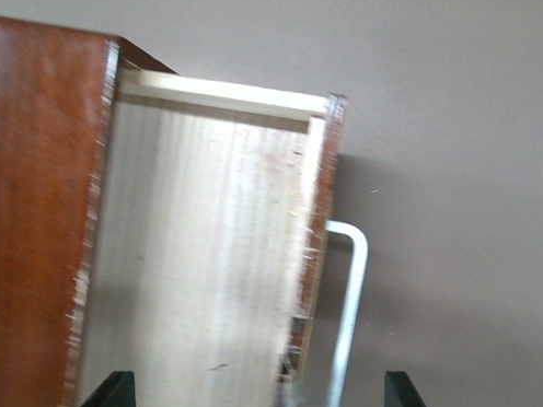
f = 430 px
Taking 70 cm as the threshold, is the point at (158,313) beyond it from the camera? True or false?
false
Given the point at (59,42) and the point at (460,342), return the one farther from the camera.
the point at (460,342)
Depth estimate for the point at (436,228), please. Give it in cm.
42.6 cm
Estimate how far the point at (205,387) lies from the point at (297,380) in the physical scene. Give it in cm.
10.4 cm
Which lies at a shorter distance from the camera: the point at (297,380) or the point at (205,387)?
the point at (297,380)
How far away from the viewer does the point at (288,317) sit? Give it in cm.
28.1 cm
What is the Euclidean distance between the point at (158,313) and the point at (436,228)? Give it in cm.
28.1 cm
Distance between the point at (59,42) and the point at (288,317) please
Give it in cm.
21.9 cm
